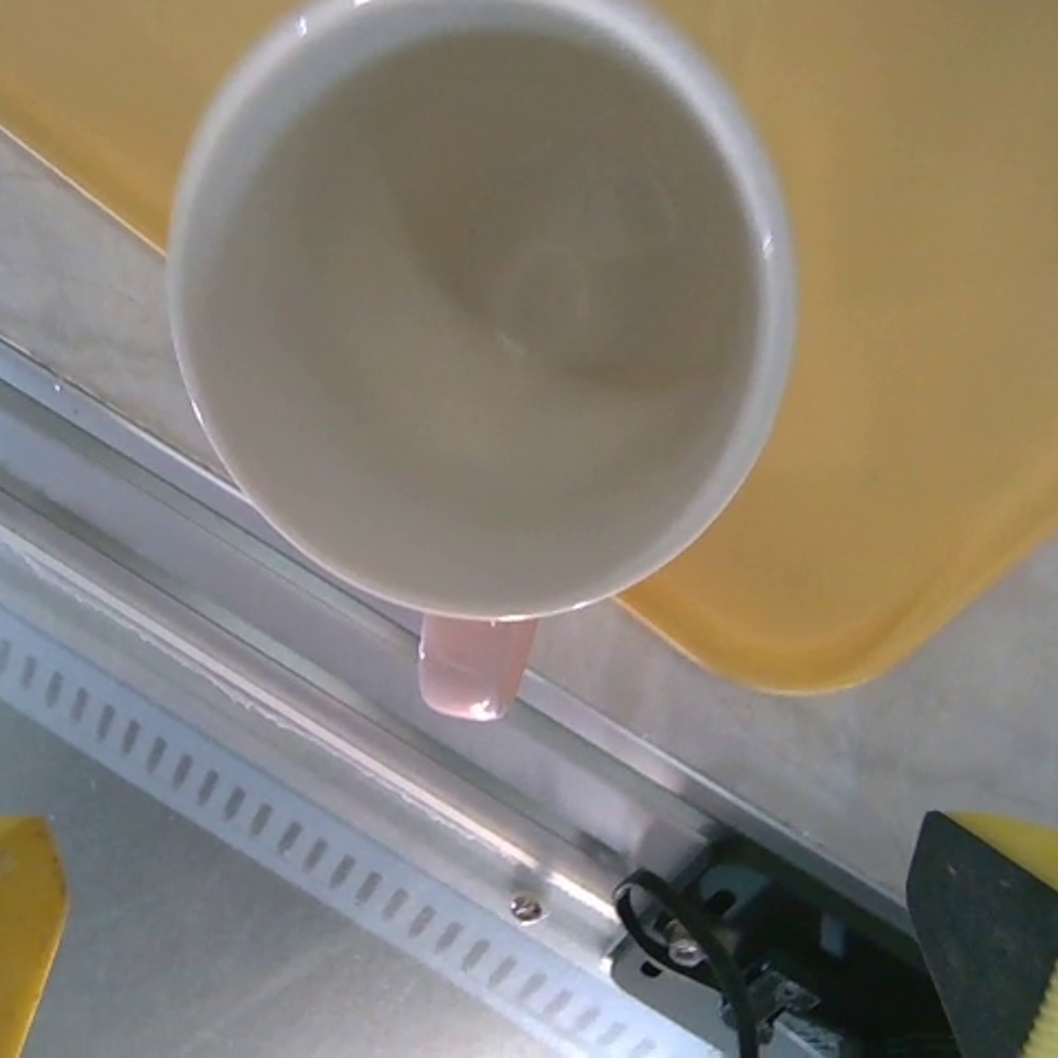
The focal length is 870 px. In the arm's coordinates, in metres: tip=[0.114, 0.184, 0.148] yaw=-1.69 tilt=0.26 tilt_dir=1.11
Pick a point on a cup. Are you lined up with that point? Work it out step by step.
Cup: pixel (483, 298)
Going straight down, the gripper lands at: (617, 476)
Error right in the picture ~ -0.033 m
Error up in the picture ~ 0.043 m
Picture right, in the arm's axes = (cos(yaw), sin(yaw)) = (cos(-1.69), sin(-1.69)) = (-0.119, -0.993)
Picture up, in the arm's axes = (-sin(yaw), cos(yaw)) = (0.993, -0.119)
Move = error right * picture right + error up * picture up = -0.033 * (-0.119, -0.993) + 0.043 * (0.993, -0.119) = (0.047, 0.028) m
Target = tip + move = (0.114, 0.184) + (0.047, 0.028) = (0.161, 0.212) m
Length of the move = sqrt(0.047**2 + 0.028**2) = 0.055 m
Lined up (within 0.02 m)? 0.055 >= 0.02, so no
